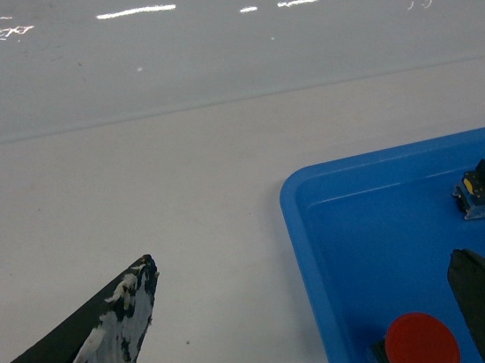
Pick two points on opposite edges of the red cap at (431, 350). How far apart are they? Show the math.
Physical size ≈ 3.7 cm
Edges: (385, 350), (458, 350)
Size in pixels = 458 − 385 = 73 px
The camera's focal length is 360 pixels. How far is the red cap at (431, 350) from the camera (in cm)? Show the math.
Distance from the camera = focal length × physical size / size in pixels = 360 × 3.7 / 73 = 18.2 cm
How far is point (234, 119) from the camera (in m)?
0.420
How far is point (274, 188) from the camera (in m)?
0.352
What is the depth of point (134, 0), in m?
0.379
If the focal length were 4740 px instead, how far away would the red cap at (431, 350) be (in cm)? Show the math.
Distance from the camera = focal length × physical size / size in pixels = 4740 × 3.7 / 73 = 240.2 cm
